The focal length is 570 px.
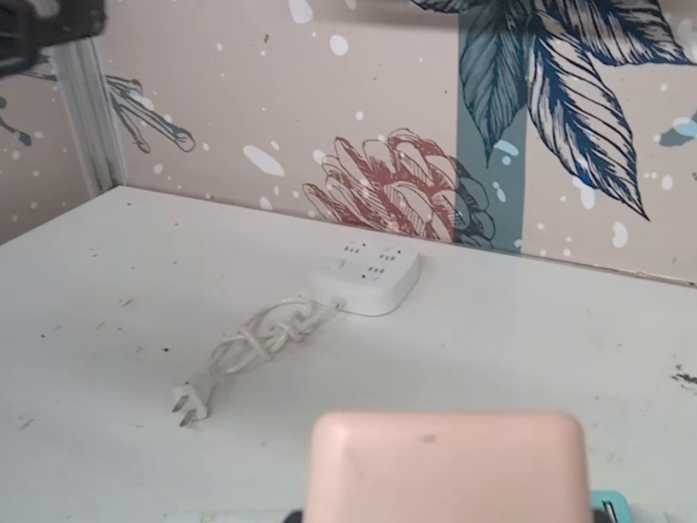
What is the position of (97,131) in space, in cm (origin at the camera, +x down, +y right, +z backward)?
(-18.3, -35.6, -91.1)

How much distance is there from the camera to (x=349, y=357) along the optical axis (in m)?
0.528

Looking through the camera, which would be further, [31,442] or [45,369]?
[45,369]

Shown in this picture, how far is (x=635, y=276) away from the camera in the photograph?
24.31 inches

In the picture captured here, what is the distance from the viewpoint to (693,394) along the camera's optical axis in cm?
43.8

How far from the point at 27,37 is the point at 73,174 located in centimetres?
83.6

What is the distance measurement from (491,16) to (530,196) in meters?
0.197

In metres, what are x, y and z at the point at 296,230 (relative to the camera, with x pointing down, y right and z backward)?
(-0.038, -0.057, -0.735)

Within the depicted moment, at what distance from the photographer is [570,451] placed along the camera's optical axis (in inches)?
3.11

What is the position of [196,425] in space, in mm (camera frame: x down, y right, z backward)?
(116, -110, -484)

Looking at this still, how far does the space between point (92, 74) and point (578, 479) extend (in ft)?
3.054

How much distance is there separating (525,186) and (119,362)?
446 millimetres

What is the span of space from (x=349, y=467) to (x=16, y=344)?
1.953 feet

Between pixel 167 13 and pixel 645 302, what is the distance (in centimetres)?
67.8

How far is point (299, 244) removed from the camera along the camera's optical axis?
0.707 m

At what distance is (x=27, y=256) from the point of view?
2.439ft

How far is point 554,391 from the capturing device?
46.1 cm

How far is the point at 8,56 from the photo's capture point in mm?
150

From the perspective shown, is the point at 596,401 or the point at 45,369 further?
the point at 45,369

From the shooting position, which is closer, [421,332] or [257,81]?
[421,332]

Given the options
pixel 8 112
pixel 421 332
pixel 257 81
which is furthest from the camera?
pixel 8 112

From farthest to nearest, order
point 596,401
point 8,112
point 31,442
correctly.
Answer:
point 8,112
point 31,442
point 596,401

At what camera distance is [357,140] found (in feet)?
2.400
